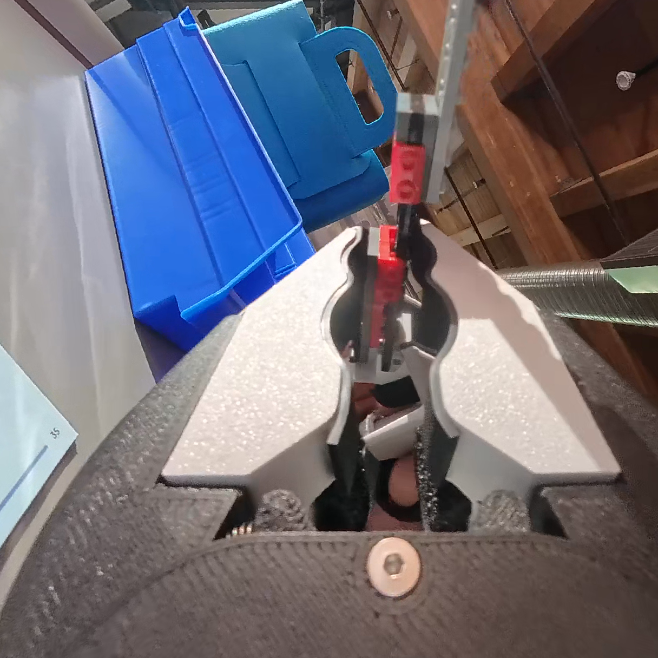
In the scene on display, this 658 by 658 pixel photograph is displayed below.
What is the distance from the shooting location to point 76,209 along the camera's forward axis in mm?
248

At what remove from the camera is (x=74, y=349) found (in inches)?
7.44

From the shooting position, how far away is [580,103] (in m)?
3.074

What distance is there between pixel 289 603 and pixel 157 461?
0.031 metres

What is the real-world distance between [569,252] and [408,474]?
4.307 m

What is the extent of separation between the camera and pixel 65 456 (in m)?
0.159

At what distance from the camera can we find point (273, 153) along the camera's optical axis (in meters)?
0.624

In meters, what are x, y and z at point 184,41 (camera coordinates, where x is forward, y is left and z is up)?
(0.342, 0.113, 0.233)

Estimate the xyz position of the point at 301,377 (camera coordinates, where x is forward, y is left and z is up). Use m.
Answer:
(0.083, 0.004, -0.008)

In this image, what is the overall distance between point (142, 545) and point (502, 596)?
0.147 feet

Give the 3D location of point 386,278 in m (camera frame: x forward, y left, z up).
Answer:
(0.130, -0.018, 0.016)

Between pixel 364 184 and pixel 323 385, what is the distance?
0.617 metres

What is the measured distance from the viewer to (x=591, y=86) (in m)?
2.883

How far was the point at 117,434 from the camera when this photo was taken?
0.256 ft

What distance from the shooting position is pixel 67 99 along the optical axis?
0.316 metres

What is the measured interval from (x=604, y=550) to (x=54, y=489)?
148mm

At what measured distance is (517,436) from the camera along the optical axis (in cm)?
6.8
